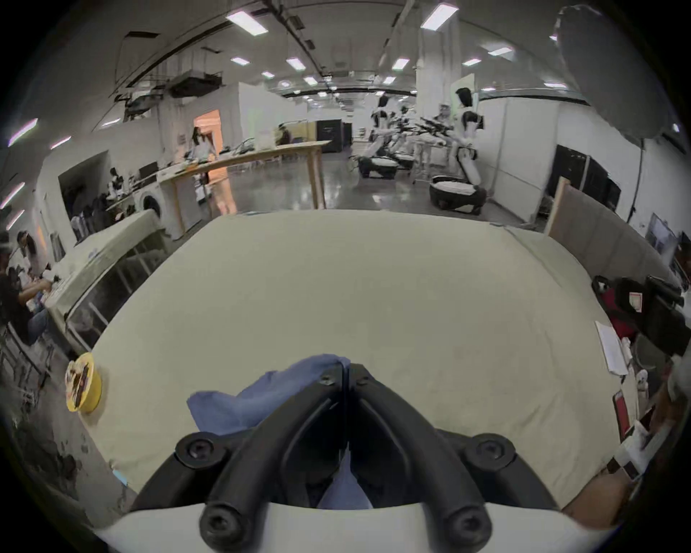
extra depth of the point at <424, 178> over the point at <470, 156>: 1.69 m
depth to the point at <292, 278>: 0.56 m
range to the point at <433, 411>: 0.28 m
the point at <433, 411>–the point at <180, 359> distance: 0.53 m
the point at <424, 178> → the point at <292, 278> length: 3.95 m
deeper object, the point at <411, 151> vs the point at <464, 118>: The point at <411, 151>
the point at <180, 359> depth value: 0.34 m
